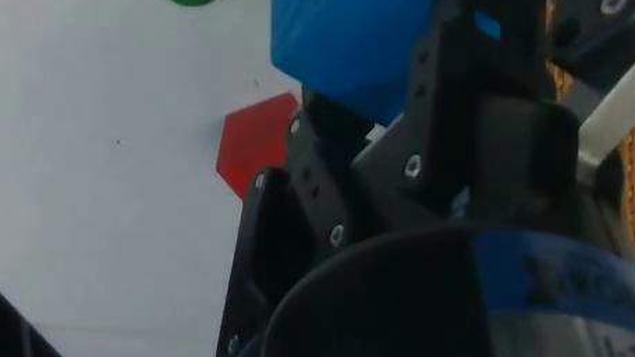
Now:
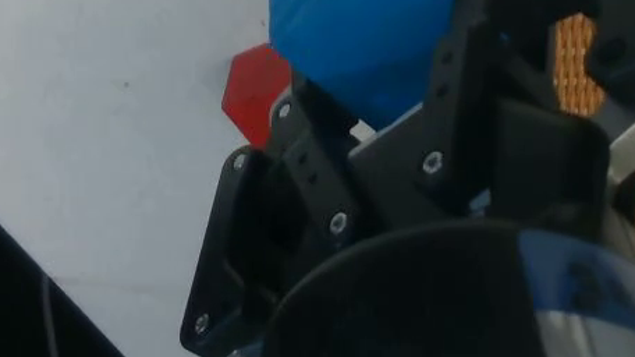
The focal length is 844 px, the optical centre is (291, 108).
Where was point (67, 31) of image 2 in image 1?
[59, 90]
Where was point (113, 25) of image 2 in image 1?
[106, 85]
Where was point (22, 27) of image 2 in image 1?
[14, 86]
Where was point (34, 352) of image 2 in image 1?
out of view
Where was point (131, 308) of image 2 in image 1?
out of view
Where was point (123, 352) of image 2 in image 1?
out of view
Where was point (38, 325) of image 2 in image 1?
out of view
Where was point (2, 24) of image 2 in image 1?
out of view
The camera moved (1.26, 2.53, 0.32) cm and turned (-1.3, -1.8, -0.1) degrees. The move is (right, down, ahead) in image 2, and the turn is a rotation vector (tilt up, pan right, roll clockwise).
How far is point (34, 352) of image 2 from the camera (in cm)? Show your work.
Match in image 1: out of view, so can't triangulate
Depth by eye ≈ 92.9 cm
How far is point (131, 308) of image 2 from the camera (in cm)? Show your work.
Match in image 1: out of view, so can't triangulate
Depth by eye ≈ 77.3 cm
